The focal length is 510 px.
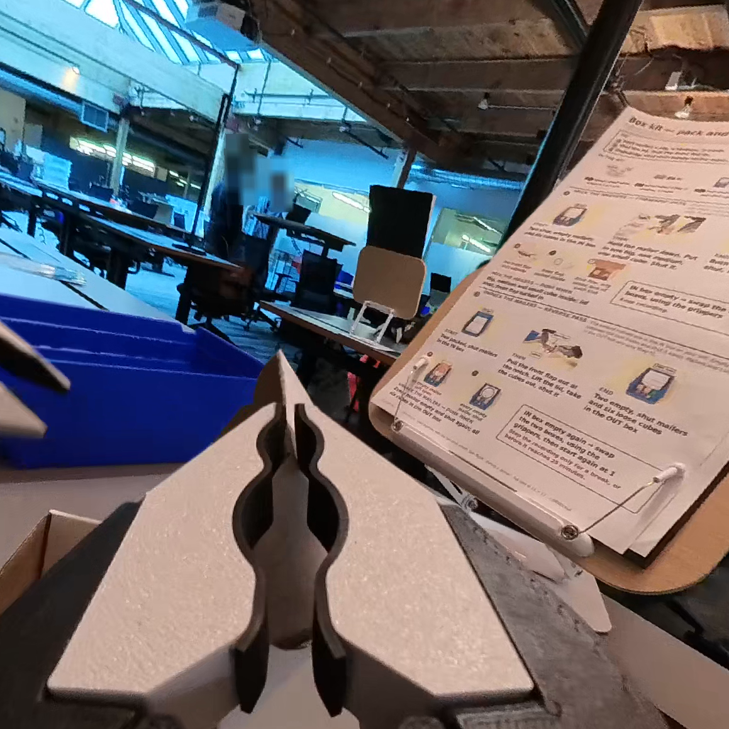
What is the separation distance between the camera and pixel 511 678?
2.47 inches

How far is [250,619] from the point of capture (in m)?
0.065

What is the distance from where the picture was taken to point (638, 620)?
0.529 meters

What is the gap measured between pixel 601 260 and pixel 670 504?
256 mm

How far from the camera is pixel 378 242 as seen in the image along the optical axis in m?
2.233

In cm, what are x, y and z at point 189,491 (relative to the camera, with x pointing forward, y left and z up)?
(9.1, 3.4, -2.5)

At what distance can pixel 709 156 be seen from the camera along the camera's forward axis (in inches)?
23.46

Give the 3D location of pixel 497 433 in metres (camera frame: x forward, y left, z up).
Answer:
(0.485, -0.117, -0.070)

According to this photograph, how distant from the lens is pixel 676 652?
491mm

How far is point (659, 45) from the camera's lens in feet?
17.508

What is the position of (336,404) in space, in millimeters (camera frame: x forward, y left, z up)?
(3181, 208, -286)

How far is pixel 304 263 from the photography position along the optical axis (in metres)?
5.074

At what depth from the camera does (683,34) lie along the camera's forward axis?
5075 millimetres
